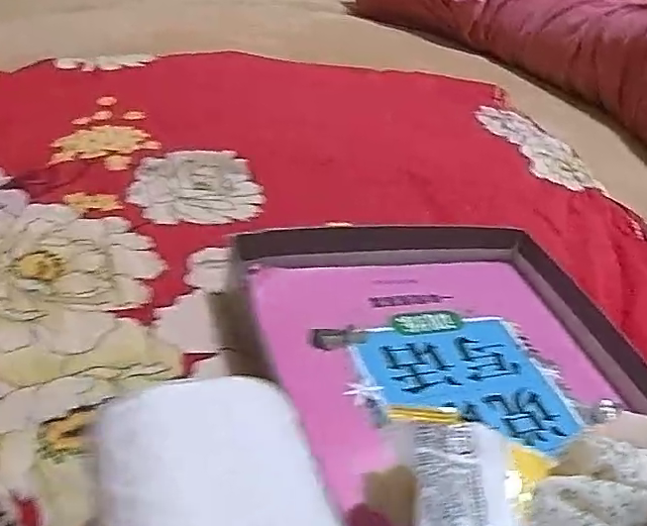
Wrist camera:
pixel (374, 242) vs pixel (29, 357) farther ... Pixel (374, 242)
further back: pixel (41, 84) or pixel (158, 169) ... Pixel (41, 84)
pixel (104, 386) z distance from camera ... 29.4 centimeters
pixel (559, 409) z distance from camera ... 32.8 centimeters
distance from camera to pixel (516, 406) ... 32.6 centimeters
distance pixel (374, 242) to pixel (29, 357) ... 23.1 centimeters
